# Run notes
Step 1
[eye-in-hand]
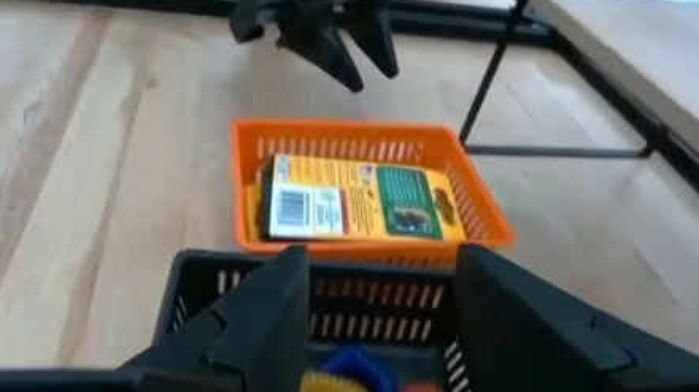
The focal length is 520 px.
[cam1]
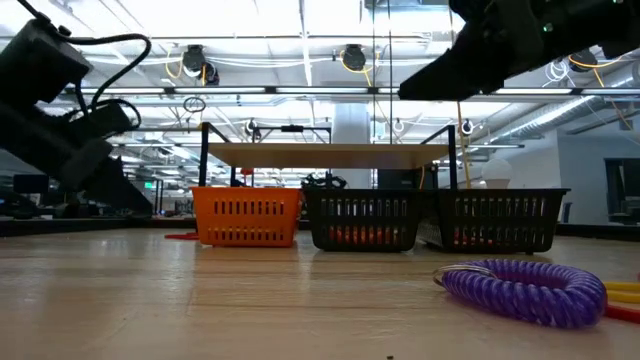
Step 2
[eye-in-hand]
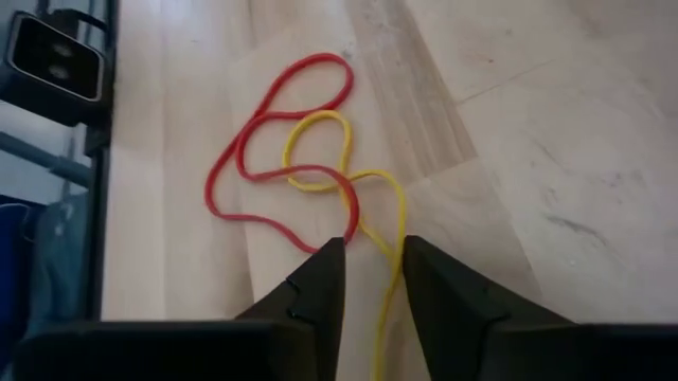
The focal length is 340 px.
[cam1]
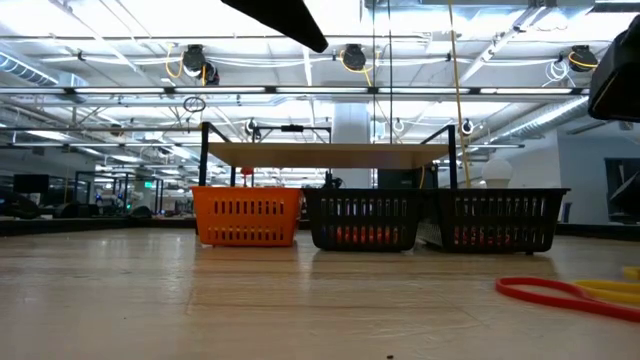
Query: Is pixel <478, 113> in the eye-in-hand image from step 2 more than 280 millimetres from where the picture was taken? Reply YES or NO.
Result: NO
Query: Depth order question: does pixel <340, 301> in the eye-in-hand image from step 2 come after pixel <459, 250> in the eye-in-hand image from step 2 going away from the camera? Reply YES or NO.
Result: NO
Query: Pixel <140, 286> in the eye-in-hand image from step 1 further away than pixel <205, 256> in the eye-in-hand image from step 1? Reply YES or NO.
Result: YES
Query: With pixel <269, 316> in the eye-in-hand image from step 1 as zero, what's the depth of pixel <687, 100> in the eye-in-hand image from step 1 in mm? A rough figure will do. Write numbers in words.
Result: One hundred eighty-one millimetres
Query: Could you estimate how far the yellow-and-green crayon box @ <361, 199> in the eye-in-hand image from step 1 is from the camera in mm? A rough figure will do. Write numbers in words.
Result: Three hundred nine millimetres
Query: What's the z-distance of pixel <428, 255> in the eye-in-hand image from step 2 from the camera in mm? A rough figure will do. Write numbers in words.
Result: Ninety millimetres
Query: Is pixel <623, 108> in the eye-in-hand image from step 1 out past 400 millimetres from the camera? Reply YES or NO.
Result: YES
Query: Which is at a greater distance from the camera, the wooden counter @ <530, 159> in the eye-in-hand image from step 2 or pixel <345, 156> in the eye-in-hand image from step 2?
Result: Pixel <345, 156> in the eye-in-hand image from step 2
